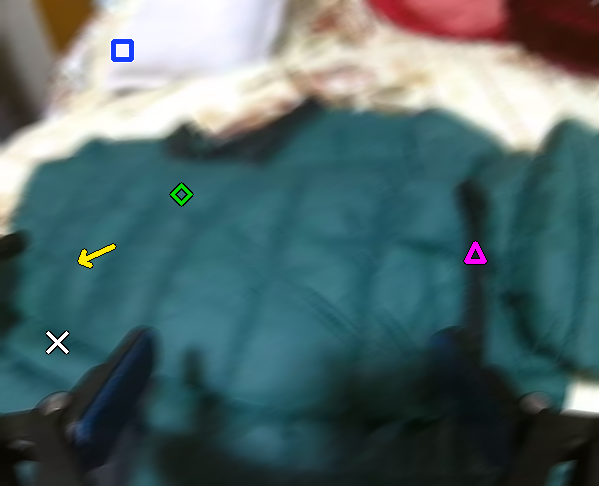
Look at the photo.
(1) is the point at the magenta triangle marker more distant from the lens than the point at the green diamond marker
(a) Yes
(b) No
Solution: (b)
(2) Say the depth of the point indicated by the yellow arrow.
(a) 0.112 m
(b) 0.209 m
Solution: (b)
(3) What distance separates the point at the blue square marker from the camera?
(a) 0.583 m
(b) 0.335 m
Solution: (a)
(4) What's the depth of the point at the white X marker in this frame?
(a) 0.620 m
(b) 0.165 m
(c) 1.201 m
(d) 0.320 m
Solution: (b)
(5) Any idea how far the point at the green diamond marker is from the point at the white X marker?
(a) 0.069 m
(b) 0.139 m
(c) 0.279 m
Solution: (b)
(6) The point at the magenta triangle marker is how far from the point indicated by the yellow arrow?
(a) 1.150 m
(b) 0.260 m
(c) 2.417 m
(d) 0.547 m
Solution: (b)
